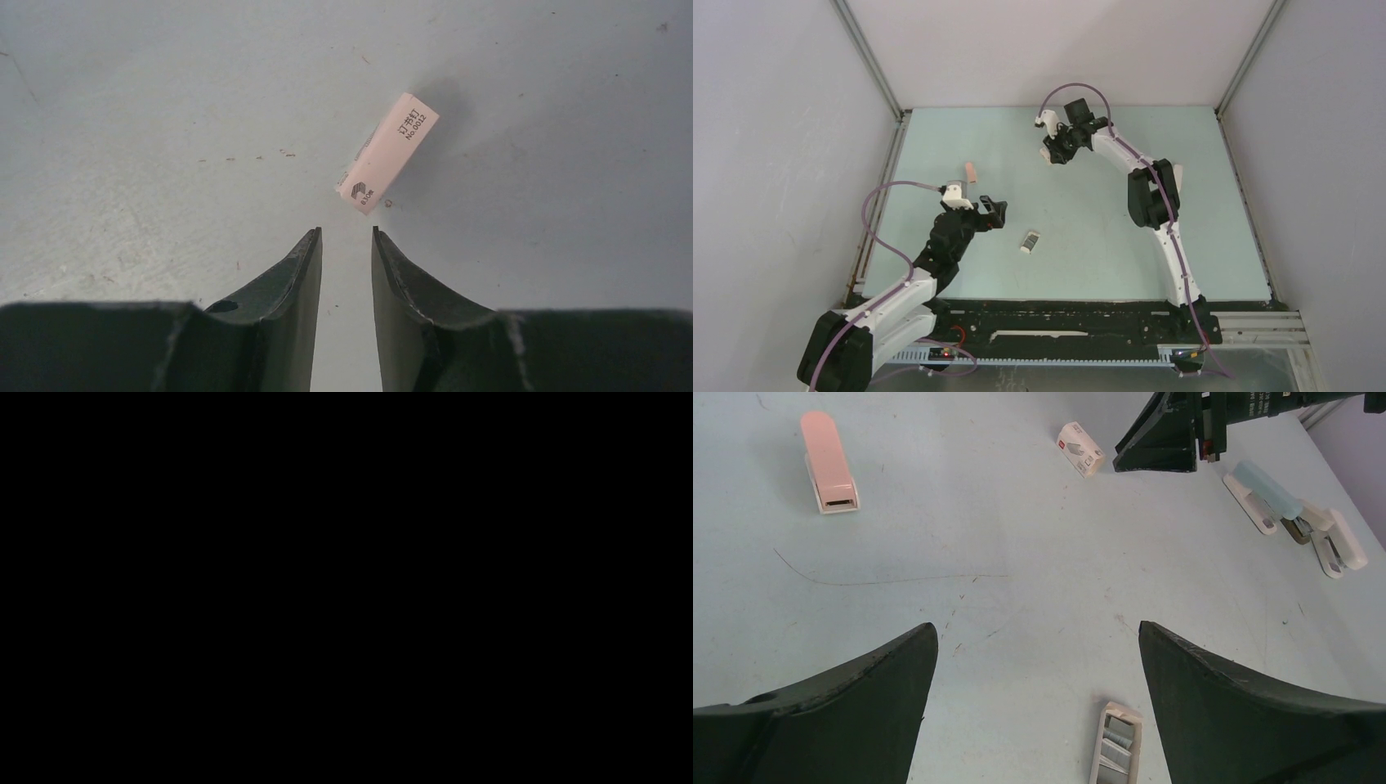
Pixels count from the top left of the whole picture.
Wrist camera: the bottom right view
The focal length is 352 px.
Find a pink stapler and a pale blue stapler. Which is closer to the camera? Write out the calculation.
Pink stapler: pixel (830, 461), depth ≈ 24.5 cm
Pale blue stapler: pixel (1265, 490), depth ≈ 46.3 cm
Depths: 24.5 < 46.3
Closer to the camera: pink stapler
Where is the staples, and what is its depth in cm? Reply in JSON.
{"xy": [1118, 751], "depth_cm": 26.1}
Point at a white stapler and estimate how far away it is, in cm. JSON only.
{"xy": [1339, 543], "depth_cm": 48.9}
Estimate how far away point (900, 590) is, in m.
0.261
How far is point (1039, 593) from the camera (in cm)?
30.5
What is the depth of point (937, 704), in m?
0.236
